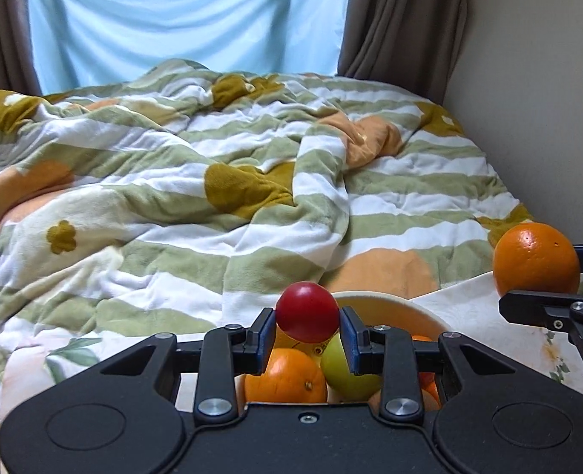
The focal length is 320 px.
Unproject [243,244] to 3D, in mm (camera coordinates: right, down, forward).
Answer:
(-76, 12, 500)

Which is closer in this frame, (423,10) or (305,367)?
(305,367)

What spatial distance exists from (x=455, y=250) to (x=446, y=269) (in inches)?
2.00

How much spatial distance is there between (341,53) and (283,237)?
101.1 cm

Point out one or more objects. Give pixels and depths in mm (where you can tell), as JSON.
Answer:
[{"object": "small red fruit", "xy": [308, 311], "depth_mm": 137}, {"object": "cream bowl", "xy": [398, 306], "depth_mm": 241}, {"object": "rumpled green-and-white striped blanket", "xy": [181, 184], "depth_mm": 555}, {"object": "wall", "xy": [564, 73]}, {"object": "green apple", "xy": [347, 372]}, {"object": "large orange", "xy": [537, 259], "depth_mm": 131}]

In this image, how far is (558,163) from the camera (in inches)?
25.23

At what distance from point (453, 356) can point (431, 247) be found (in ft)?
1.555

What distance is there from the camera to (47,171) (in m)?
0.537

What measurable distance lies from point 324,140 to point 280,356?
555 millimetres

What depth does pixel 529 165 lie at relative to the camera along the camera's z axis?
2.463 ft

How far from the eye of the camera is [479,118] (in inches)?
36.94

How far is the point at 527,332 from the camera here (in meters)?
0.260

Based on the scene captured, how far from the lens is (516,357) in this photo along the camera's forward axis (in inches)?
9.55

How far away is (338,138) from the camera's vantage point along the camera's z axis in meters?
0.679

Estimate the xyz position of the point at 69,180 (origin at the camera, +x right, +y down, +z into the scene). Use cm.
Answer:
(-49.8, -12.7, 57.6)

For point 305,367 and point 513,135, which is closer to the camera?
point 305,367

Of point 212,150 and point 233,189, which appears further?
point 212,150

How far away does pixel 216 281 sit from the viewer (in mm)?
476
